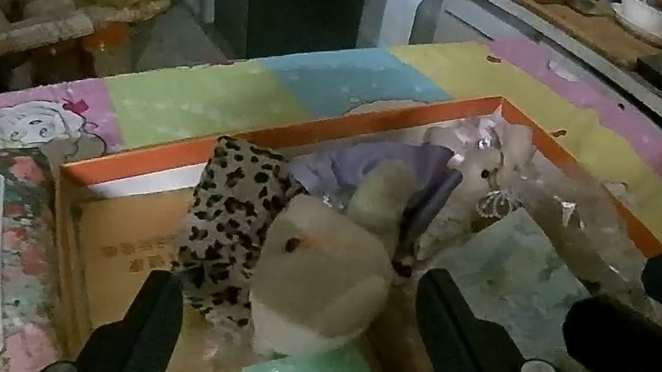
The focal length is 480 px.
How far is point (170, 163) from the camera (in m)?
0.242
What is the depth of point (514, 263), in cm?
16.4
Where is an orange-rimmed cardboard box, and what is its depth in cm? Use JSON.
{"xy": [285, 135], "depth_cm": 26.4}
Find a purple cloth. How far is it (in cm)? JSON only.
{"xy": [343, 163], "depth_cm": 17.7}
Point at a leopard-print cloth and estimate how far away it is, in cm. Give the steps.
Location: (234, 230)
Opposite edges: (199, 313), (267, 149)
Size in the image = sqrt((267 - 199)^2 + (313 - 149)^2) = 178 px
True size: about 7.8 cm
Distance = focal length * true size / size in the image = 480 * 7.8 / 178 = 21.0 cm
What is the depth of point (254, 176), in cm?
20.5
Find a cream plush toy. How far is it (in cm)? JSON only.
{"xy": [320, 285], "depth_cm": 12.9}
